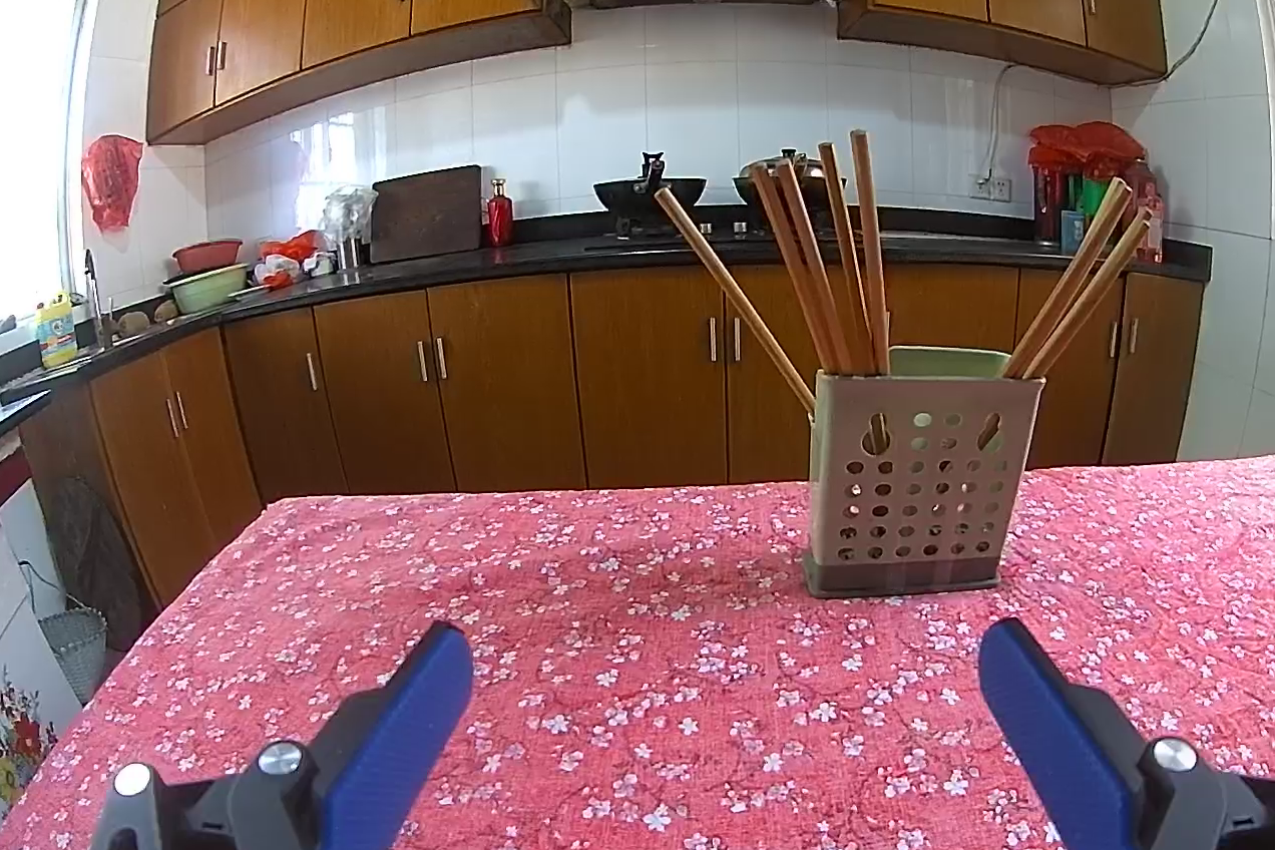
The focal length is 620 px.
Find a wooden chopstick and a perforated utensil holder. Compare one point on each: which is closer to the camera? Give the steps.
Wooden chopstick: pixel (1063, 294), depth ~ 27.5 cm
Perforated utensil holder: pixel (918, 452), depth ~ 33.2 cm
Comparison: 27.5 < 33.2
Closer: wooden chopstick
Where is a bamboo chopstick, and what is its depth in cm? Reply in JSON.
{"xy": [1130, 240], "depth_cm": 25.5}
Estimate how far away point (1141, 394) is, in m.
1.610
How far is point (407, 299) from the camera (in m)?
1.387
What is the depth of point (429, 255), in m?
1.786
